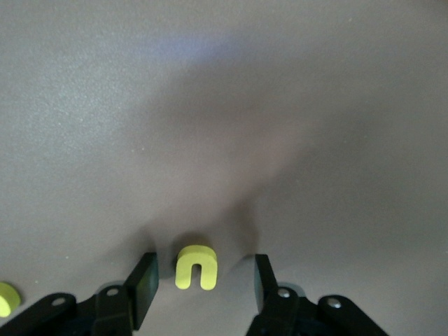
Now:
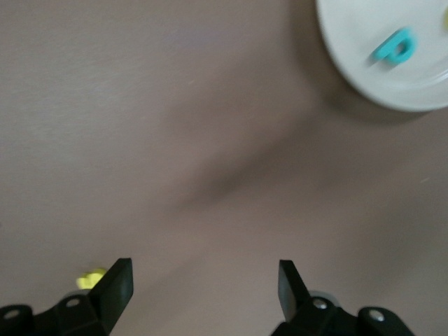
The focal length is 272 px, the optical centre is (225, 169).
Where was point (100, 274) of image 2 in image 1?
[5, 294]
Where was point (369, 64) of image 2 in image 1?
out of view
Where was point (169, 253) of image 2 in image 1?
[126, 257]
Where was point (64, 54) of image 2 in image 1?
out of view
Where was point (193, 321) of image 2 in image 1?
out of view
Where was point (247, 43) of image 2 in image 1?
out of view
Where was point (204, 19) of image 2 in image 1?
out of view
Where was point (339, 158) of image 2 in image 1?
[428, 81]
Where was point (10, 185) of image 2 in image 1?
out of view
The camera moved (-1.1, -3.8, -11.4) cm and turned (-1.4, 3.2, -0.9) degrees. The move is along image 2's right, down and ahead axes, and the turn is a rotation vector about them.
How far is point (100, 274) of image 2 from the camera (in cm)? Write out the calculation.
In image 1: (5, 294)
Lens distortion: small
Corrected for the turn = (5, 294) rotated by (1.4, -3.2, 0.9) degrees = (-21, 288)
Disparity in x = -21 - 100 = -121 px
Pixels from centre = -21 - 225 = -246 px
Depth = (focal length * move right - pixels from centre * move ahead) / disparity = (272 * (-1.1) - (-246) * (-11.4)) / (-121) = (-299.2 - 2804.4) / (-121) = -3103.6 / (-121) = 25.6 cm
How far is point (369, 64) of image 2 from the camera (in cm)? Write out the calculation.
In image 1: out of view, so can't triangulate
Depth by eye ~ 22.7 cm
